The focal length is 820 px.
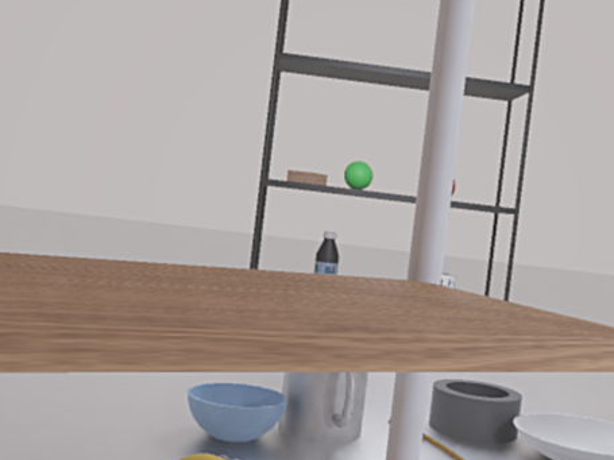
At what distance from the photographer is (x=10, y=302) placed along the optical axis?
24.7 centimetres

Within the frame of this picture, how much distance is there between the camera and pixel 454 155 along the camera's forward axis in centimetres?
48.3

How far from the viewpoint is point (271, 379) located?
1.119 meters

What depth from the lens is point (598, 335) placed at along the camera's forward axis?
32.2 centimetres

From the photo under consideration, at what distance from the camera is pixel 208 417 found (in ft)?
2.637

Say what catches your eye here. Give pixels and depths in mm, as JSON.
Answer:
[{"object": "bowl", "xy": [576, 437], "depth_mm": 935}]

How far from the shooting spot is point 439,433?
930 millimetres
